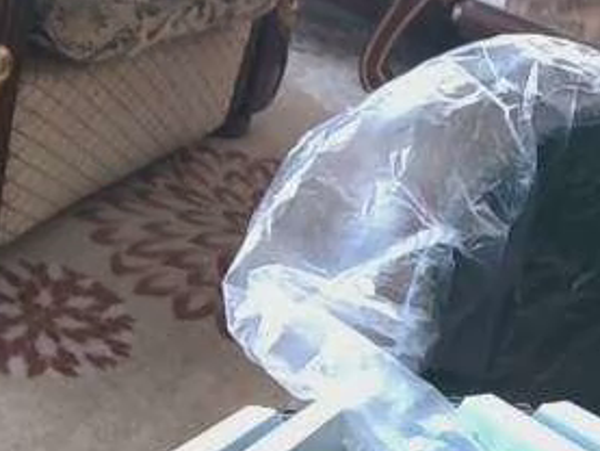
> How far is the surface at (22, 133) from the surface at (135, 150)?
Just about 29.4 cm.
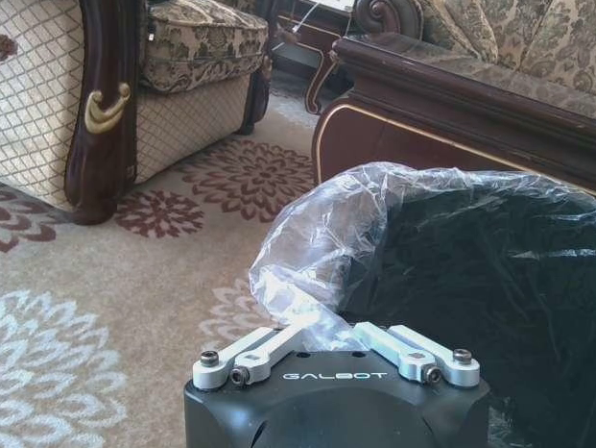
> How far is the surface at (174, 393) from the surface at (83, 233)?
Just about 44.6 cm.
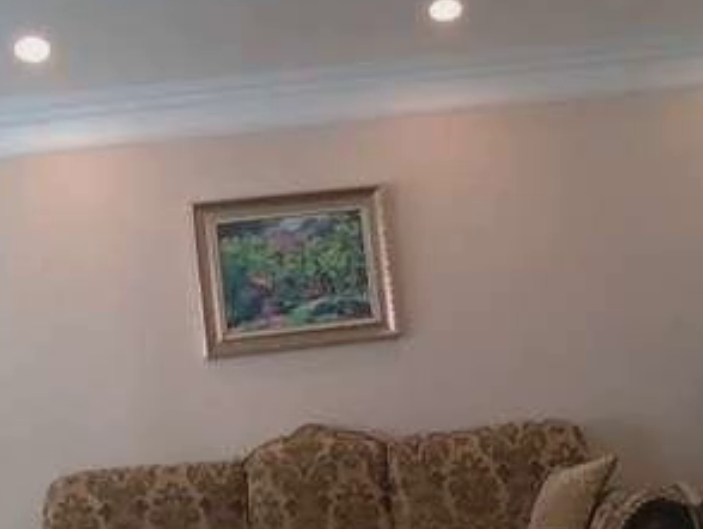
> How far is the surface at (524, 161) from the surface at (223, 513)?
Just about 191.2 cm.
